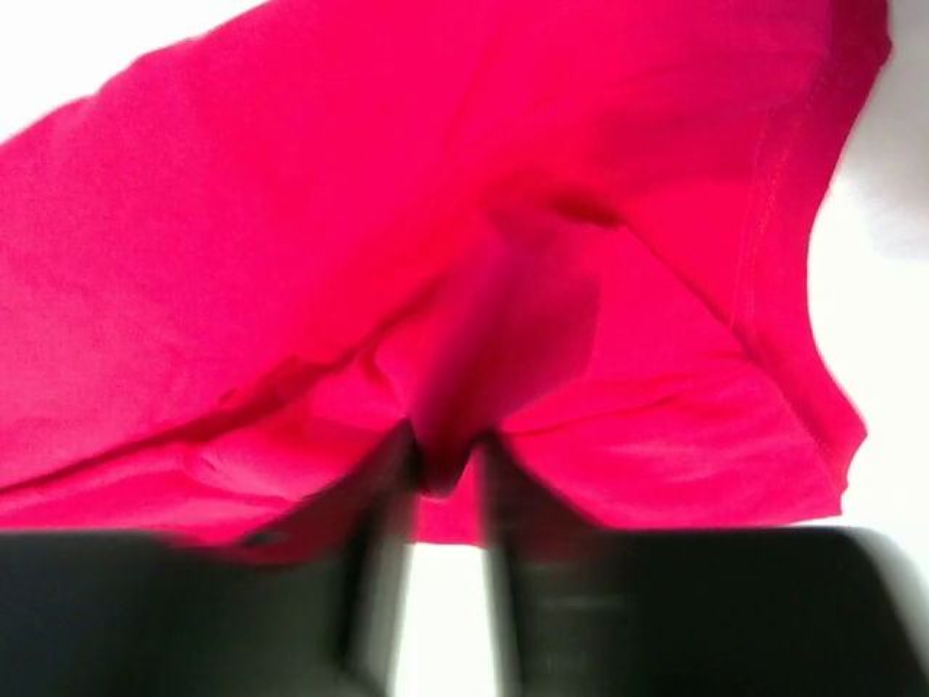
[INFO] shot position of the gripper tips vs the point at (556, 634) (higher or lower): higher
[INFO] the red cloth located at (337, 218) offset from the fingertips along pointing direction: 6.9 centimeters
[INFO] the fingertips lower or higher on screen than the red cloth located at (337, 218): lower
